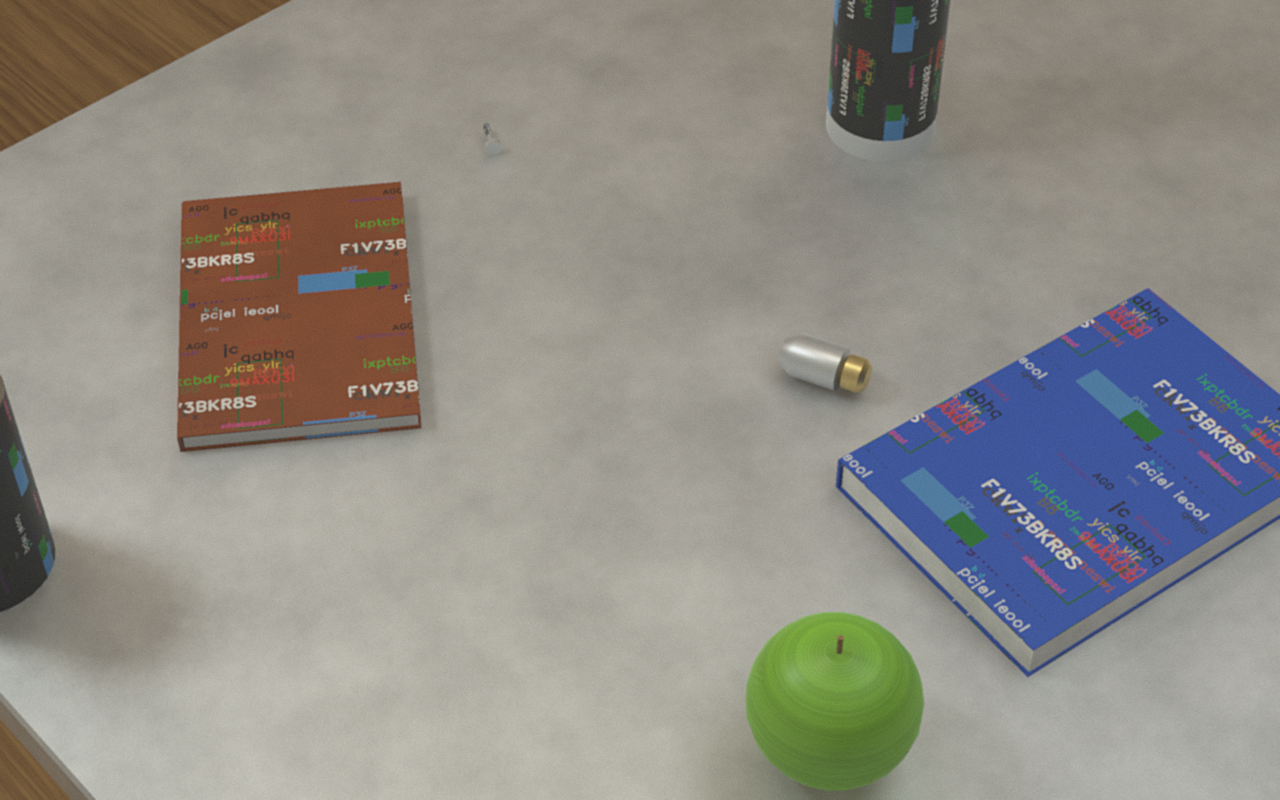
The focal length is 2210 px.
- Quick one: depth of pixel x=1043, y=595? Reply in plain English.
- The z-distance from the camera to pixel x=1043, y=595 is 39.7 inches.
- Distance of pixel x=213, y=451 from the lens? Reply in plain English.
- Pixel x=213, y=451 lies at roughly 43.3 inches from the camera.
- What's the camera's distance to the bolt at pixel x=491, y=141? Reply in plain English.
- From the viewpoint of this photo, the bolt at pixel x=491, y=141 is 49.0 inches away.
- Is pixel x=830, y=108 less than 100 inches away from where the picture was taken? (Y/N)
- Y
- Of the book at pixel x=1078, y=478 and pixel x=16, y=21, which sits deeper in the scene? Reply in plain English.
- Of the book at pixel x=1078, y=478 and pixel x=16, y=21, the more distant from the viewpoint is pixel x=16, y=21.
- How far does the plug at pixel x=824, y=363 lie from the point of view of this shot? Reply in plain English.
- From the lens, the plug at pixel x=824, y=363 is about 43.7 inches away.
